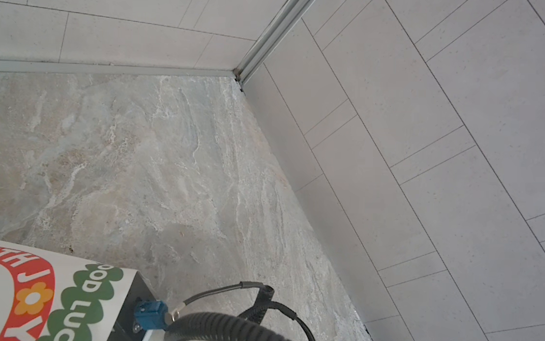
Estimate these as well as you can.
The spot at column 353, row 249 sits 789 mm from the camera.
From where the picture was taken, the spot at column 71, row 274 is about 170 mm away.
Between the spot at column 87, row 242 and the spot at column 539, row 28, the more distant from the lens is the spot at column 539, row 28.
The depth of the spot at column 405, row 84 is 705 mm.
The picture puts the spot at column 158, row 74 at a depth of 647 mm.
